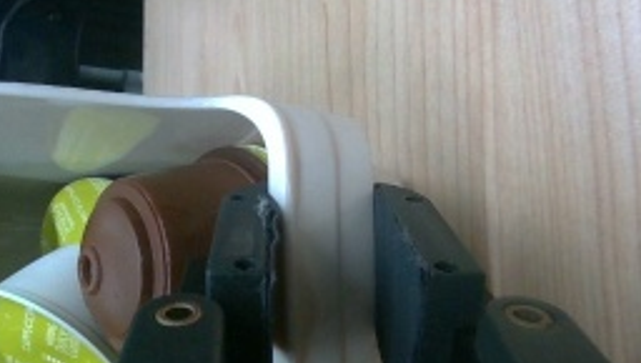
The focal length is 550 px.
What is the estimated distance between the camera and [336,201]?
3.77 inches

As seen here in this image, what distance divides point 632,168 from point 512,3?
0.165 feet

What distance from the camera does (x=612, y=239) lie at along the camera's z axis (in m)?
0.110

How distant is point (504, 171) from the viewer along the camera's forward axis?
0.134m

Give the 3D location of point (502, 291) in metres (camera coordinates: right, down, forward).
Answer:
(0.043, 0.026, 0.132)

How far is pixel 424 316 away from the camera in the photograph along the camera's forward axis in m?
0.076

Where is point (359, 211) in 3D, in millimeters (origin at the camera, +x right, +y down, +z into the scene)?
(7, 5, 98)

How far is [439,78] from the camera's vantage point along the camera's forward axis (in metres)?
0.156

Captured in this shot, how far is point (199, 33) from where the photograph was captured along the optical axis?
0.362m

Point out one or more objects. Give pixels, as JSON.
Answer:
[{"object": "brown capsule", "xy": [161, 234]}]

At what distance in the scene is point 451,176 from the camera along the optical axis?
149 millimetres

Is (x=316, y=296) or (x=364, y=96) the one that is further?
(x=364, y=96)

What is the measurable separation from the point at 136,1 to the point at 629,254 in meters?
1.976

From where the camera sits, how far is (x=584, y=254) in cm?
11.5

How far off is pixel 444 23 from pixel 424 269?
3.88 inches

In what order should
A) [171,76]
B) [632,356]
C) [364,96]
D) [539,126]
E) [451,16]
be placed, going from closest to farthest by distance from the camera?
1. [632,356]
2. [539,126]
3. [451,16]
4. [364,96]
5. [171,76]

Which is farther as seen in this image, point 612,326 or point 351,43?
point 351,43

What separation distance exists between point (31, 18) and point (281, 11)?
29.75 inches
